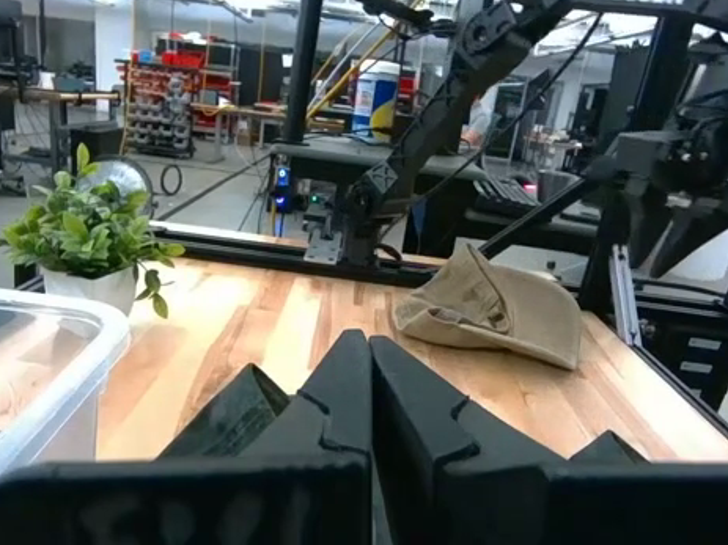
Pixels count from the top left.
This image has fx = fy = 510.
I want to know how far the tan hat near (485,307) is from the camera. Use cm.
Answer: The depth is 64.0 cm.
